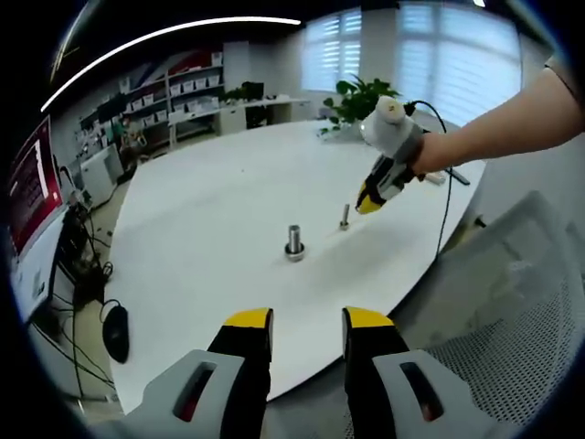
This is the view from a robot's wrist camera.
**Question:** In this picture, how far from the camera is the point at x=220, y=66, in cm? Answer in a sentence.
**Answer:** It's roughly 354 centimeters from the lens.

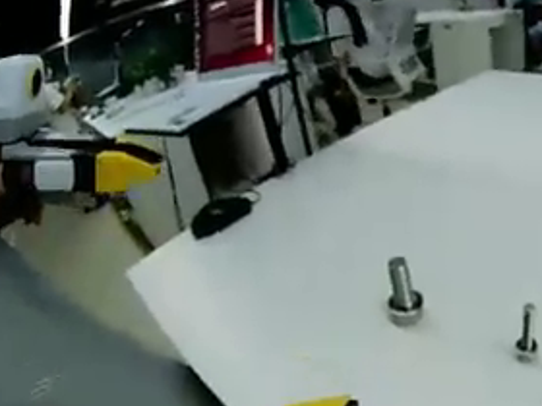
**Question:** In this picture, how far from the camera is the point at x=525, y=232, in cm? Answer in a sentence.
**Answer:** It's roughly 41 centimeters from the lens.

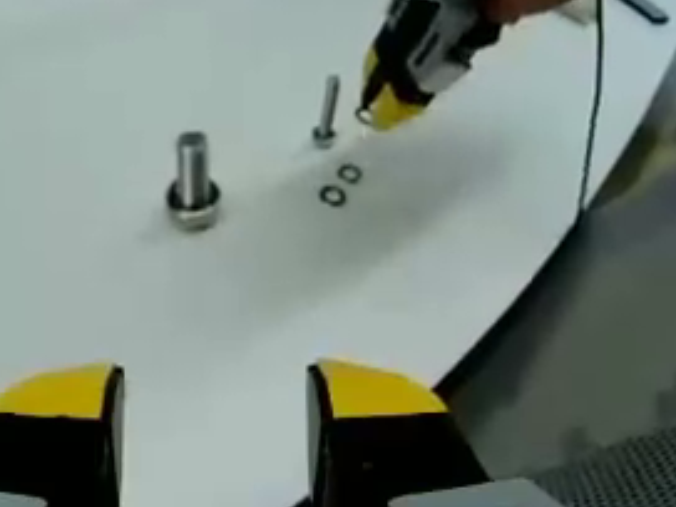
**Question:** In this picture, how far from the camera is the point at x=398, y=80, in cm? Answer in a sentence.
**Answer:** It's roughly 33 centimeters from the lens.

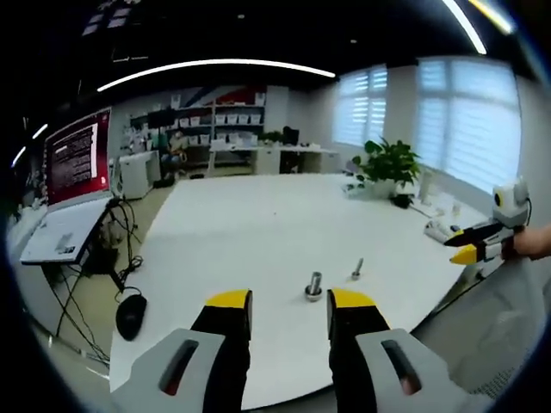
**Question:** In this picture, how far from the camera is the point at x=261, y=116, in cm? Answer in a sentence.
**Answer:** It's roughly 510 centimeters from the lens.

